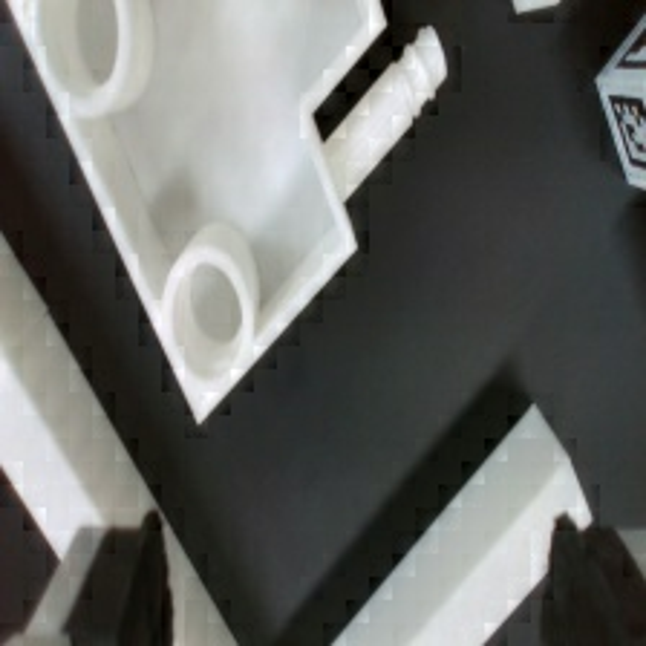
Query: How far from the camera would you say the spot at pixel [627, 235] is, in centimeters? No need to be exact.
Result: 20 cm
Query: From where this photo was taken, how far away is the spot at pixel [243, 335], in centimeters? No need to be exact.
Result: 17 cm
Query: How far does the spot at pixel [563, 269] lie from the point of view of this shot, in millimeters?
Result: 198 mm
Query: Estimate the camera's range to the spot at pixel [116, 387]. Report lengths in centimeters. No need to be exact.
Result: 20 cm
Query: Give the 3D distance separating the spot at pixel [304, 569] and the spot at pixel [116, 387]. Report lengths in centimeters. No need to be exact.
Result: 10 cm
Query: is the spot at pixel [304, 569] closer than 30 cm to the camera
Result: yep
